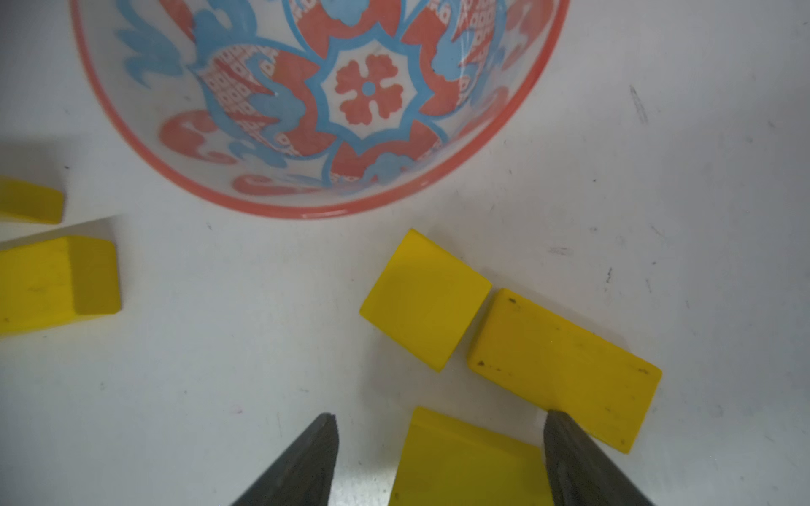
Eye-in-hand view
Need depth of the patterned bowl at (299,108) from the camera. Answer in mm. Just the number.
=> 112
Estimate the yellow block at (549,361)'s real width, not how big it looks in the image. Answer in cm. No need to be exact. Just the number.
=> 3
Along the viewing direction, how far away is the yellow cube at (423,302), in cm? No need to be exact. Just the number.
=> 9
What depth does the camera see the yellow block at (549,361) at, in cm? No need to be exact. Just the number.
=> 10
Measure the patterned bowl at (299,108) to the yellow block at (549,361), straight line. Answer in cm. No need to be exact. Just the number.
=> 13
